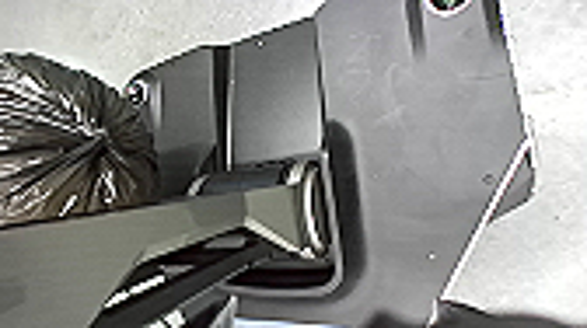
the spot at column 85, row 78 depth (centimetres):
36
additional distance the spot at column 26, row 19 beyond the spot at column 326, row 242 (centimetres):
81
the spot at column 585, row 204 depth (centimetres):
54
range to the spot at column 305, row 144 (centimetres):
47
